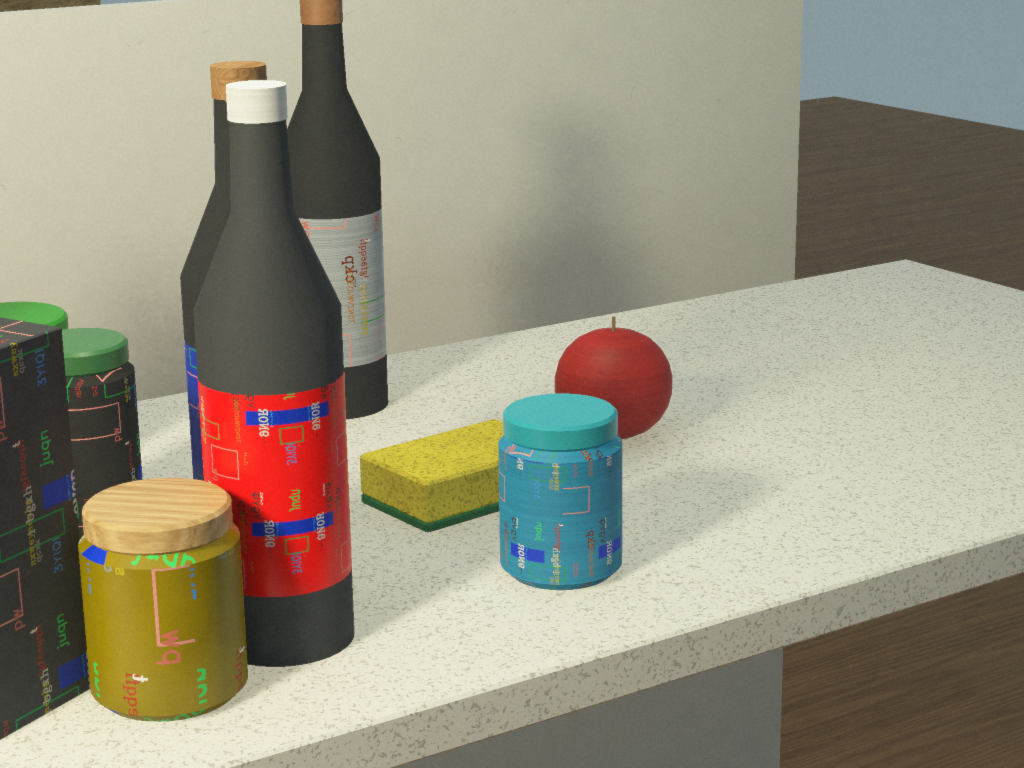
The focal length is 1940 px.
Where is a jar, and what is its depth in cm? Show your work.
Location: (163, 599)
Opposite edges: (153, 478), (174, 720)
Size in pixels = sqrt((174 - 153)^2 + (720 - 478)^2) = 243 px
Physical size: about 12.3 cm
Depth = focal length * physical size / size in pixels = 1940 * 12.3 / 243 = 98.2 cm
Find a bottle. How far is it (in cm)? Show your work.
Location: (276, 398)
Opposite edges: (253, 80), (289, 665)
Size in pixels = sqrt((289 - 253)^2 + (665 - 80)^2) = 586 px
Physical size: about 30.5 cm
Depth = focal length * physical size / size in pixels = 1940 * 30.5 / 586 = 101.0 cm
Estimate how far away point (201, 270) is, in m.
1.04
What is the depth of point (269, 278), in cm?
96.8
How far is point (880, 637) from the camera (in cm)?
267.6
